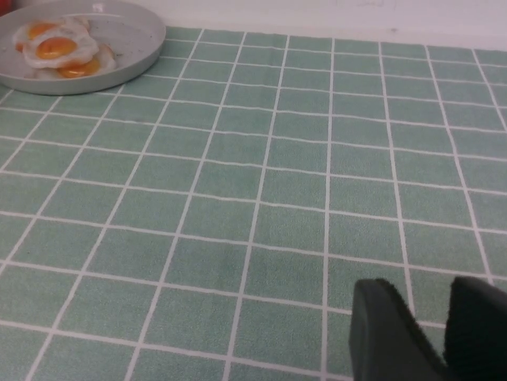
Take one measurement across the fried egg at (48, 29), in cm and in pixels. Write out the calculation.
Real span ≈ 8.5 cm
Opposite edges: (12, 40), (86, 18)
Apparent span = √((86 - 12)² + (40 - 18)²) = 77 px
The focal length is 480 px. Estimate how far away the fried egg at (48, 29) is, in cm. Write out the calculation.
Depth = focal length · real span / apparent span = 480 · 8.5 / 77 = 53.0 cm
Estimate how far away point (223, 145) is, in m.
0.384
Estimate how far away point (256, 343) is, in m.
0.254
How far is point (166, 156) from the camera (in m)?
0.373
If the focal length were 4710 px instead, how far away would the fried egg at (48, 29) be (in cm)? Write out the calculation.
Depth = focal length · real span / apparent span = 4710 · 8.5 / 77 = 519.9 cm
